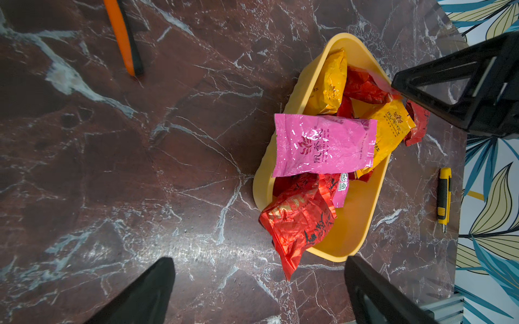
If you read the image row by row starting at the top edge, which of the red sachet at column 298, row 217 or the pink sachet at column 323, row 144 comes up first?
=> The pink sachet
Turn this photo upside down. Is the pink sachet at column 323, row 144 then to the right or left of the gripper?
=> Left
